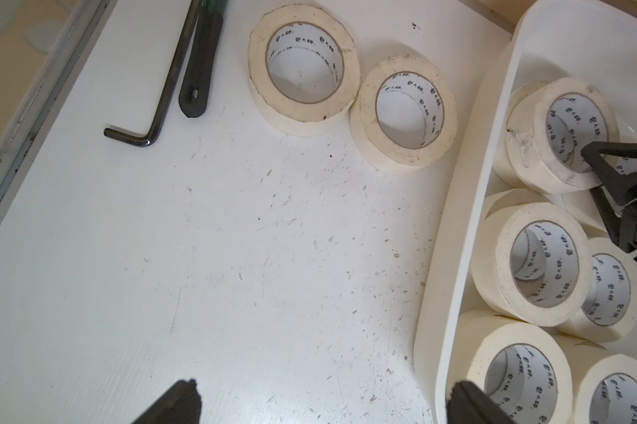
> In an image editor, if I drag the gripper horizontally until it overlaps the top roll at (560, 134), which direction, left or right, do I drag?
right
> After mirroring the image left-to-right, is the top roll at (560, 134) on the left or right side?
left
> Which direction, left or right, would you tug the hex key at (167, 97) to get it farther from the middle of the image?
left
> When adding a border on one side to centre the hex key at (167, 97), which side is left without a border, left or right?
right
